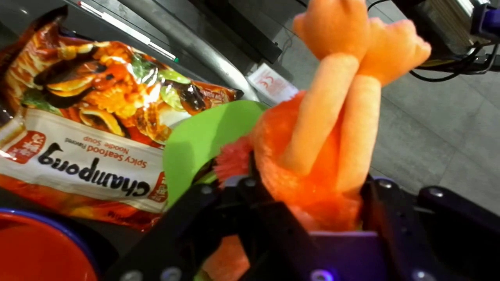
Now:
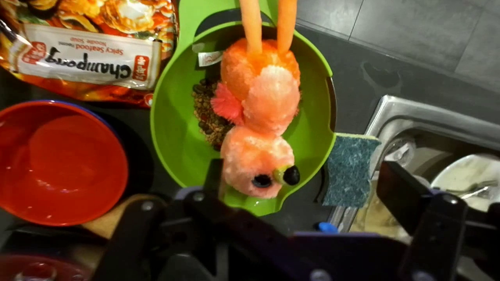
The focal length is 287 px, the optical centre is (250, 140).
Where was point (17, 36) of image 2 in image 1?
[11, 119]
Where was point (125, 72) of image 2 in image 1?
[141, 191]
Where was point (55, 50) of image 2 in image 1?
[57, 148]
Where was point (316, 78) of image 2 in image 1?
hidden
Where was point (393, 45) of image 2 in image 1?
[378, 164]
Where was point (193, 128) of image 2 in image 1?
hidden
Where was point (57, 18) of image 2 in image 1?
[75, 110]
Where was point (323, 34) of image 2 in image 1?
hidden
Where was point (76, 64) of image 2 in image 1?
[79, 170]
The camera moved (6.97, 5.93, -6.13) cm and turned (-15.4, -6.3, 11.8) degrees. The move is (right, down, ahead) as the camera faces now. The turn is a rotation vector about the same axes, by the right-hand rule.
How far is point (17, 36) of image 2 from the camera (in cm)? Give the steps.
In image 1: (11, 119)
Lens distortion: small
With the camera's turn undone = (11, 119) rotated by (15.4, 6.3, -11.8) degrees = (47, 89)
Parallax in y = 89 - 36 = 53 px
Pixels from centre = 89 - 140 = -51 px
Depth = (focal length * move down - pixels from centre * move ahead) / parallax = (287 * 5.93 - (-51) * (-6.13)) / 53 = (1701.91 - 312.63) / 53 = 1389.28 / 53 = 26.2 cm
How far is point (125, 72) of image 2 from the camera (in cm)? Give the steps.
In image 1: (141, 191)
Lens distortion: small
With the camera's turn undone = (141, 191) rotated by (15.4, 6.3, -11.8) degrees = (182, 130)
Parallax in y = 130 - 72 = 58 px
Pixels from centre = 130 - 140 = -10 px
Depth = (focal length * move down - pixels from centre * move ahead) / parallax = (287 * 5.93 - (-10) * (-6.13)) / 58 = (1701.91 - 61.3) / 58 = 1640.61 / 58 = 28.3 cm
